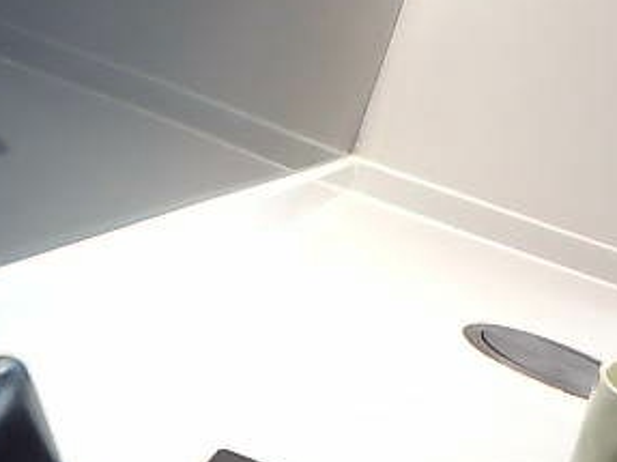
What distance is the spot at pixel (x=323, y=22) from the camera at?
95.2 cm from the camera.
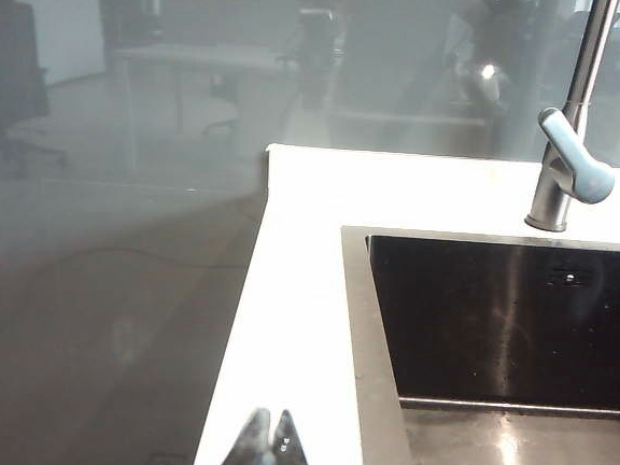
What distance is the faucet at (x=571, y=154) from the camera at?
46.7 cm from the camera.
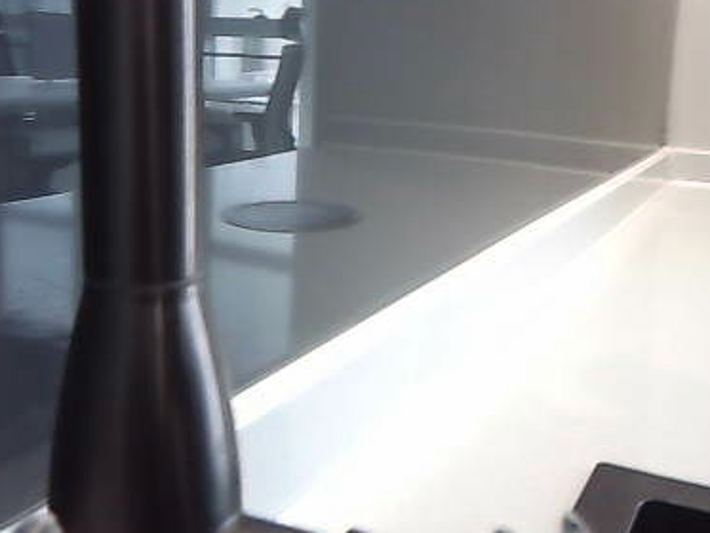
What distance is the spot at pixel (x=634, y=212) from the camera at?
103.0 cm from the camera.
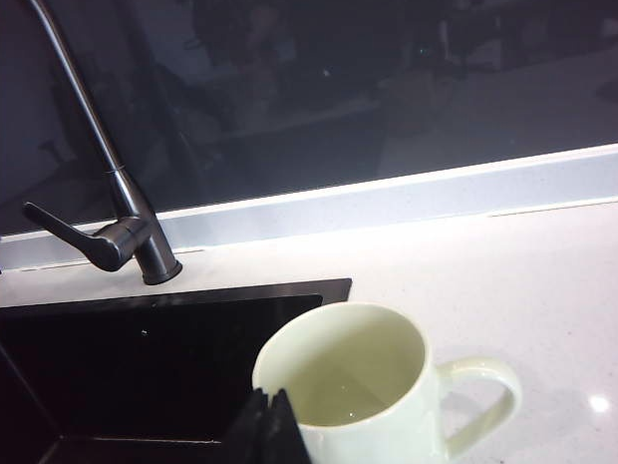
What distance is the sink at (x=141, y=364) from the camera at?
51.5 cm from the camera.
